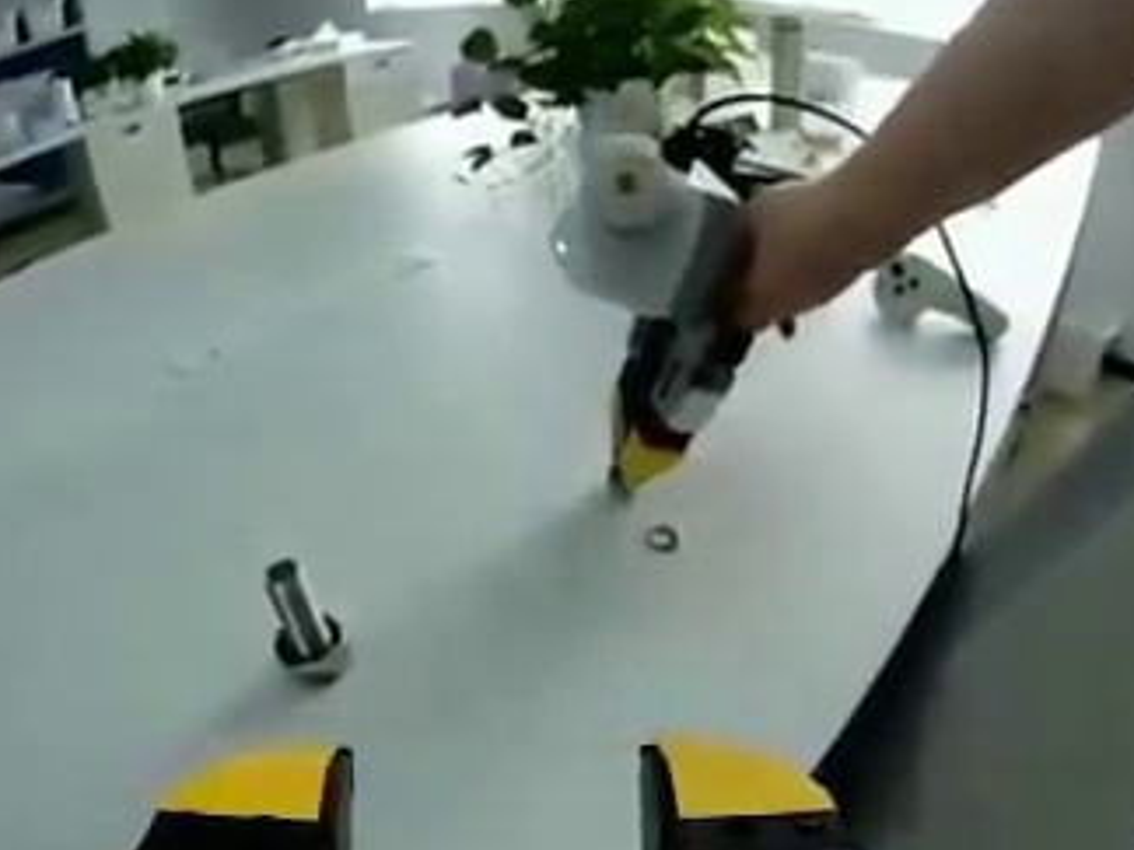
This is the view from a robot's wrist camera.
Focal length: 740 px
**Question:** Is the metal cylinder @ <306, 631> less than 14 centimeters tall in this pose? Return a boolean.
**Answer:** True

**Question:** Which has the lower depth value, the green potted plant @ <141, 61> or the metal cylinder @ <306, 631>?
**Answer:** metal cylinder

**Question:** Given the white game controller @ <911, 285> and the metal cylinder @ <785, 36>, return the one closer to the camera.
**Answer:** white game controller

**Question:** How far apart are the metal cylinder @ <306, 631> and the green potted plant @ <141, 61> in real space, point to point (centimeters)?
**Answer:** 331.7

